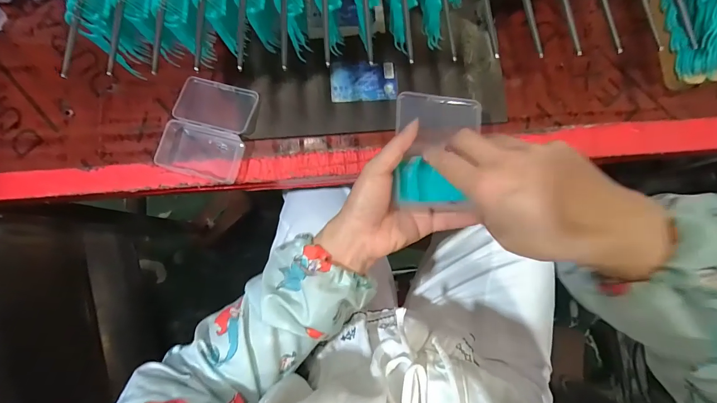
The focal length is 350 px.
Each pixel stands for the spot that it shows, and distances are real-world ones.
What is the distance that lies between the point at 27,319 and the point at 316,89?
0.682 m

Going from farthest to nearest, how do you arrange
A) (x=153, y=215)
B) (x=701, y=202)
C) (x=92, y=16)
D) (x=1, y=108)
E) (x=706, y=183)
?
(x=153, y=215)
(x=706, y=183)
(x=1, y=108)
(x=92, y=16)
(x=701, y=202)

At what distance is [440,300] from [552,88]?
0.297 m

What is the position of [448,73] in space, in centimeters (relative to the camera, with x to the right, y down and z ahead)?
(10.3, -14.7, 40.0)

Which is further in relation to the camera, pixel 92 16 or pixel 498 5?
pixel 498 5

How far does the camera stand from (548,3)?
42.8 centimetres

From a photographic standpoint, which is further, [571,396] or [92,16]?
[571,396]

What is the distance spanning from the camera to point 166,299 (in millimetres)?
1183

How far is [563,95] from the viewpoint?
405 millimetres

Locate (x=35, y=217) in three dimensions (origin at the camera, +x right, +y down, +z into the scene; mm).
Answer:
(-648, 32, 704)

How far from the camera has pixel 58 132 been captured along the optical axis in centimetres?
38.6

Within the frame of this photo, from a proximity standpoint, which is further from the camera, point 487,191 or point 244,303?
point 244,303

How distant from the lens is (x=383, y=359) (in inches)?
11.04

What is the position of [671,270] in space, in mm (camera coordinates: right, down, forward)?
(164, 36, 183)

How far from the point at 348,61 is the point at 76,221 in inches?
29.97

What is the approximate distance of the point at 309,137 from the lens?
39.5 centimetres

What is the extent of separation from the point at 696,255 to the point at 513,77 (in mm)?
284

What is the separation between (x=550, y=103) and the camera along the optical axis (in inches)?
15.80

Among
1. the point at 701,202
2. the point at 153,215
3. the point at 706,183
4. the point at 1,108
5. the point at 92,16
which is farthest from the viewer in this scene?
the point at 153,215

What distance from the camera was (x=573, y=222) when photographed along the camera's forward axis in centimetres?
20.5

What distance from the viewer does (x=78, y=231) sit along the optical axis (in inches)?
31.31

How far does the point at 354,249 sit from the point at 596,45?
1.246 ft

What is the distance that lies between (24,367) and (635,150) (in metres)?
0.968
